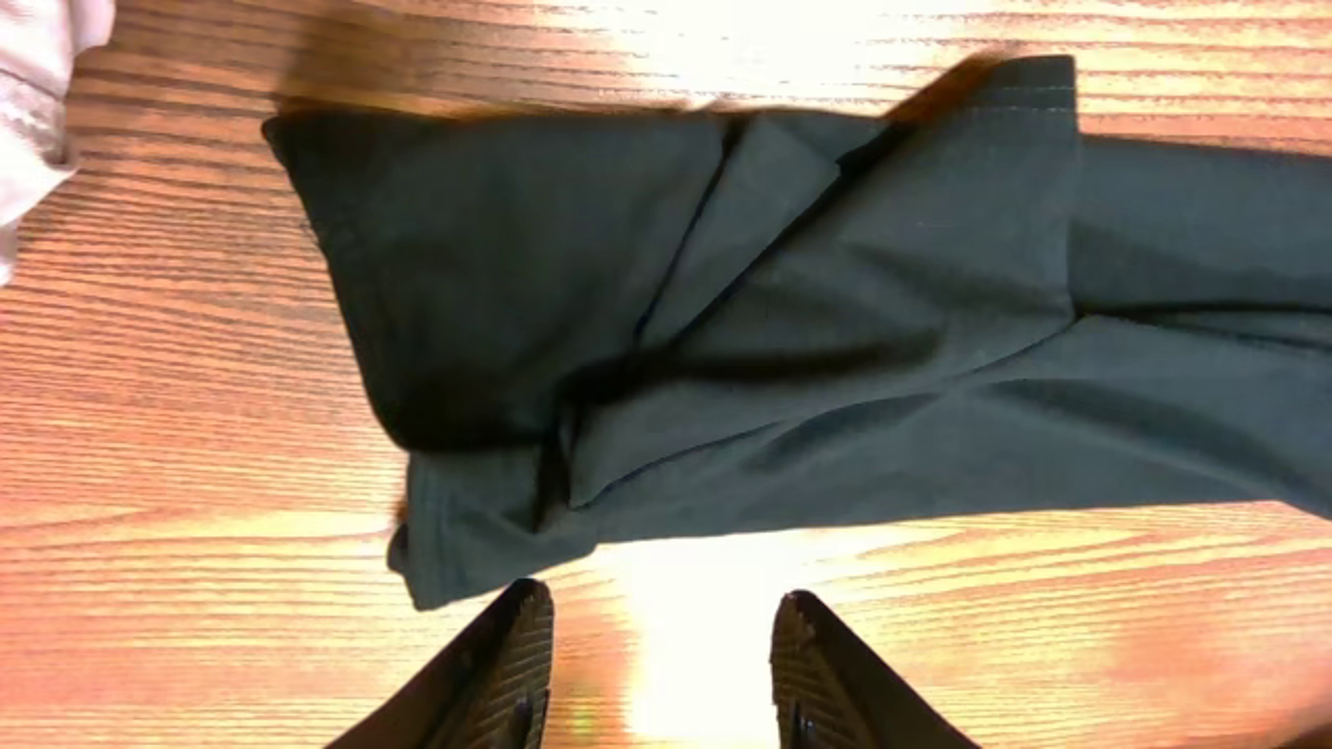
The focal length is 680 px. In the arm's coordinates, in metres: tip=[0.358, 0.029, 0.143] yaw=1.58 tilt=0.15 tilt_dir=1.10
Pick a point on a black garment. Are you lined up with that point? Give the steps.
Black garment: pixel (771, 321)
Where the gripper would land: (608, 254)
Gap right in the picture ≈ 0.056 m
Gap up in the picture ≈ -0.026 m
Picture right, in the arm's axes = (cos(yaw), sin(yaw)) = (cos(1.58), sin(1.58)) = (-0.009, 1.000)
Picture up, in the arm's axes = (-sin(yaw), cos(yaw)) = (-1.000, -0.009)
Move = gap right × picture right + gap up × picture up = 0.056 × (-0.009, 1.000) + (-0.026) × (-1.000, -0.009) = (0.025, 0.056) m
Goal = tip + move = (0.358, 0.029) + (0.025, 0.056) = (0.383, 0.085) m
Distance to move = √(0.025² + 0.056²) = 0.061 m
Lined up (within 0.02 m)? 0.061 ≥ 0.02, so no
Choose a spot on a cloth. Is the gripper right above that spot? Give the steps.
Cloth: pixel (34, 73)
Where the gripper would land: (608, 254)
Gap right in the picture ≈ -0.109 m
Gap up in the picture ≈ 0.062 m
Picture right, in the arm's axes = (cos(yaw), sin(yaw)) = (cos(1.58), sin(1.58)) = (-0.009, 1.000)
Picture up, in the arm's axes = (-sin(yaw), cos(yaw)) = (-1.000, -0.009)
Move = gap right × picture right + gap up × picture up = -0.109 × (-0.009, 1.000) + 0.062 × (-1.000, -0.009) = (-0.061, -0.110) m
Goal = tip + move = (0.358, 0.029) + (-0.061, -0.110) = (0.297, -0.081) m
Distance to move = √((-0.061)² + (-0.110)²) = 0.126 m
Lined up (within 0.02 m)? 0.126 ≥ 0.02, so no
